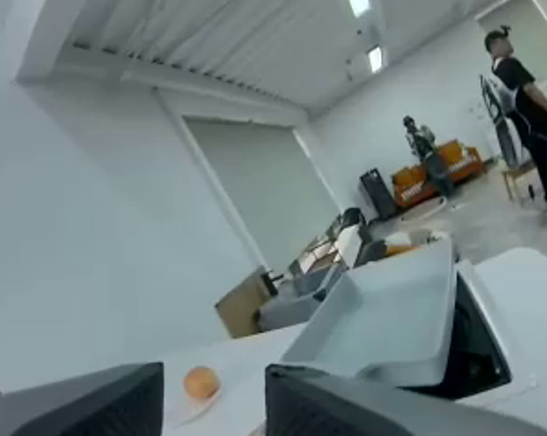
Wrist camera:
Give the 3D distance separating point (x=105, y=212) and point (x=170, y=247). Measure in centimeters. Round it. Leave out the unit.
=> 43
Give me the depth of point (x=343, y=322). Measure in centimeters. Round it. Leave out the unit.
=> 34
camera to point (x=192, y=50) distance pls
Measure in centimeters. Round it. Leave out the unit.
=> 228
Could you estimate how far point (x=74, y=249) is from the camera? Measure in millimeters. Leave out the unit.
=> 1043
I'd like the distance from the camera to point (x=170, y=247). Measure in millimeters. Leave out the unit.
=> 1525
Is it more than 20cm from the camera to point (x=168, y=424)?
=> Yep
